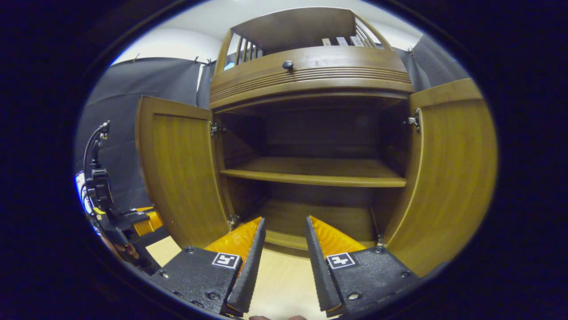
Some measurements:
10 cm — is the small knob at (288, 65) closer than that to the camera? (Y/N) N
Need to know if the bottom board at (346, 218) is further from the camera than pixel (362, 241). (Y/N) Y
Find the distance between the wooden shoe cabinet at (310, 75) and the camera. 25.6 cm
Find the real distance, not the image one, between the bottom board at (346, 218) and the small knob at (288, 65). 65.0 cm
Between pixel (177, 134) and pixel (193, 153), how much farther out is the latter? 5.5 cm
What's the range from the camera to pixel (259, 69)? 30.0 cm
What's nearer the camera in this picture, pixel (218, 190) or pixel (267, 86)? Pixel (267, 86)
